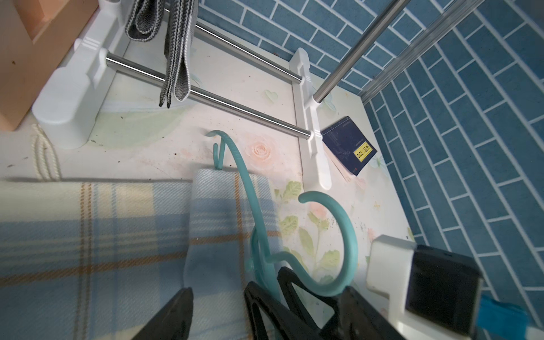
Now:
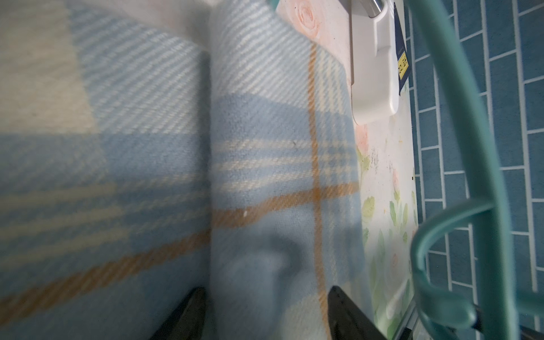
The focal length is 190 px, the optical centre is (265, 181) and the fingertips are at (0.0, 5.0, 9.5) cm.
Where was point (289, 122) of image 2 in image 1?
[223, 205]
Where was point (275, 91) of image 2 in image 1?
[215, 194]
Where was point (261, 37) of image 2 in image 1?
[207, 179]
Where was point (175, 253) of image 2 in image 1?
[173, 257]
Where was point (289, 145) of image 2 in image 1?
[223, 214]
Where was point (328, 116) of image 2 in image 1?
[249, 200]
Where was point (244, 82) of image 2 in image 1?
[199, 194]
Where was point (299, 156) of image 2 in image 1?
[229, 218]
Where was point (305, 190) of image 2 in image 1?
[233, 234]
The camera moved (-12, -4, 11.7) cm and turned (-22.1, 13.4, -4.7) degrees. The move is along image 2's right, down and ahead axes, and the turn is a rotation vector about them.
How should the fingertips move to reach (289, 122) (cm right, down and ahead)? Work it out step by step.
Match in image 1: (223, 205)
Lens distortion: small
With the camera's turn undone = (223, 205) rotated by (22.1, -13.4, 4.7) degrees = (171, 123)
Shift in x = 171 − 289 = -118 px
Pixels from centre = 171 − 265 = -94 px
Depth = (focal length × move right − pixels from centre × move ahead) ÷ shift = (190 × (-12) − (-94) × 11.7) ÷ (-118) = (-2280 − (-1099.8)) ÷ (-118) = -1180.2 ÷ (-118) = 10.0 cm
Right of the camera ≈ 1.2 cm
Down from the camera ≈ -2.9 cm
From the fingertips = (right, down, depth) − fingertips = (1.2, -2.9, 10.0) − (0.0, 5.0, 9.5) = (1.2, -7.9, 0.5) cm
Between the fingers? no
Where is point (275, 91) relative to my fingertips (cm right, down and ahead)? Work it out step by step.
Match in image 1: (215, 194)
Lens distortion: small
With the camera's turn undone = (215, 194) rotated by (22.1, -13.4, 4.7) degrees = (160, 109)
Shift in x = 160 − 275 = -115 px
Pixels from centre = 160 − 265 = -105 px
Depth = (focal length × move right − pixels from centre × move ahead) ÷ shift = (190 × (-12) − (-105) × 11.7) ÷ (-115) = (-2280 − (-1228.5)) ÷ (-115) = -1051.5 ÷ (-115) = 9.1 cm
Right of the camera ≈ 0.5 cm
Down from the camera ≈ -4.1 cm
From the fingertips = (right, down, depth) − fingertips = (0.5, -4.1, 9.1) − (0.0, 5.0, 9.5) = (0.5, -9.1, -0.4) cm
Between the fingers? no
